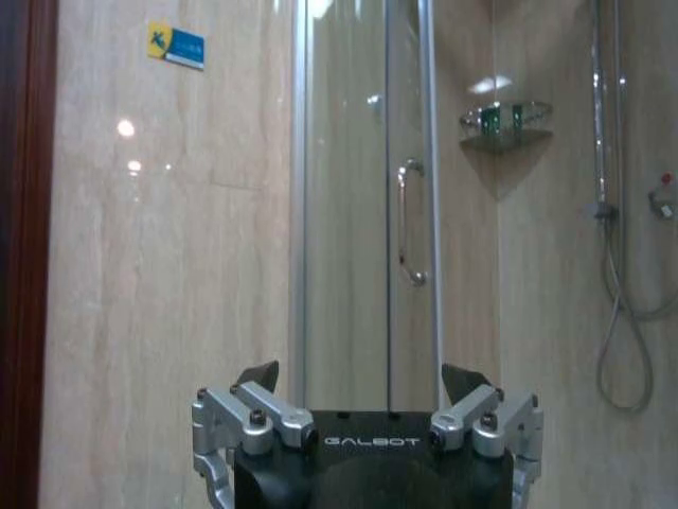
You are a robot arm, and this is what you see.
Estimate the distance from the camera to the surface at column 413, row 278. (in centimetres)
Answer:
57.3 cm
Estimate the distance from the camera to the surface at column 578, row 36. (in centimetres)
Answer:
114.3 cm
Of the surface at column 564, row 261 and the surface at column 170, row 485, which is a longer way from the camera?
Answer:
the surface at column 564, row 261
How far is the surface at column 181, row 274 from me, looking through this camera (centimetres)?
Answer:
79.5 cm
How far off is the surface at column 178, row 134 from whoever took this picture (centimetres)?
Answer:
80.6 cm
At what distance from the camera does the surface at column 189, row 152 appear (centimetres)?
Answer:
81.6 cm
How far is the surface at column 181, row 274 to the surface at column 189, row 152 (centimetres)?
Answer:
21.7 cm
